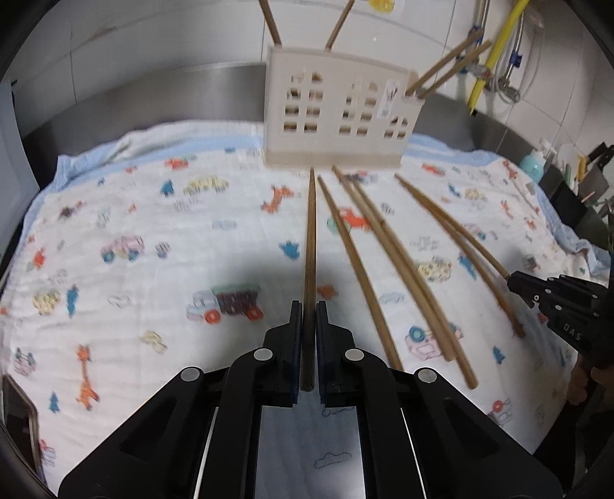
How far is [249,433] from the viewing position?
4.6 centimetres

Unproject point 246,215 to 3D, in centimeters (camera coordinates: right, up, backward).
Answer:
(-5.8, 3.0, -21.0)

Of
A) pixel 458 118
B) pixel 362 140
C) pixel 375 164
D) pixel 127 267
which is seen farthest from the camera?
pixel 458 118

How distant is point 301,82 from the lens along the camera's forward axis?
19.0 cm

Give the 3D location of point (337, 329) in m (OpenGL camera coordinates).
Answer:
(0.012, -0.035, -0.098)

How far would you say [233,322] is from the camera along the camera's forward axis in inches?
5.74

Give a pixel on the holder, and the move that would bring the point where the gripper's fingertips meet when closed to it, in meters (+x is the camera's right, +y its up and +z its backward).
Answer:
[338, 111], offset (0.031, 0.181, -0.092)

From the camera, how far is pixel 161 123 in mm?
268

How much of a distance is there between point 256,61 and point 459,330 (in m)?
0.416

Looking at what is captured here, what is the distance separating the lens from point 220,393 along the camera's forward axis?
0.065 meters

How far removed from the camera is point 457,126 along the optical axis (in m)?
0.404

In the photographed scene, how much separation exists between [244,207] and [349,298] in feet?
0.419

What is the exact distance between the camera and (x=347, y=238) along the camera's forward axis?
20.4cm

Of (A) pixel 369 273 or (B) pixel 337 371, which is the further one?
(A) pixel 369 273

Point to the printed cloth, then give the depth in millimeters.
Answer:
[154, 215], 195 millimeters

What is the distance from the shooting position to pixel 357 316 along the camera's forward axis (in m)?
0.160

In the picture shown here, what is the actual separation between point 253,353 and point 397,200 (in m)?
0.232

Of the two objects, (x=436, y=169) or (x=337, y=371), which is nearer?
(x=337, y=371)

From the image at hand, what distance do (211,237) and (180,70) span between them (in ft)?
0.848
